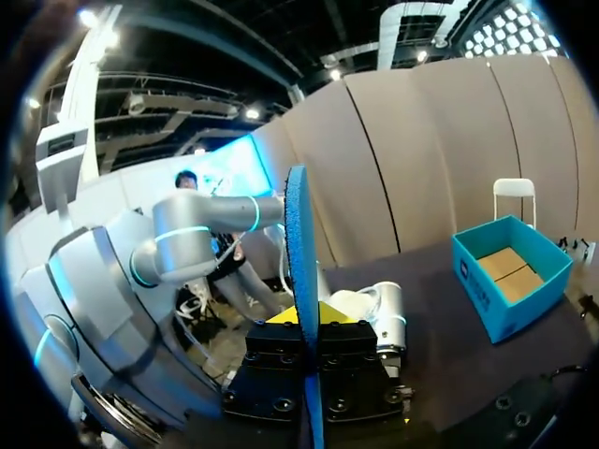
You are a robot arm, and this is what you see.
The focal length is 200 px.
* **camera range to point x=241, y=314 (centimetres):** 163.8
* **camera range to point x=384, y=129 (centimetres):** 132.7
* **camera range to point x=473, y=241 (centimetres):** 53.3
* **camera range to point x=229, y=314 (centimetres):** 225.4
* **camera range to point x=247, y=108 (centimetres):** 446.3
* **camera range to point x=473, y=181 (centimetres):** 128.0
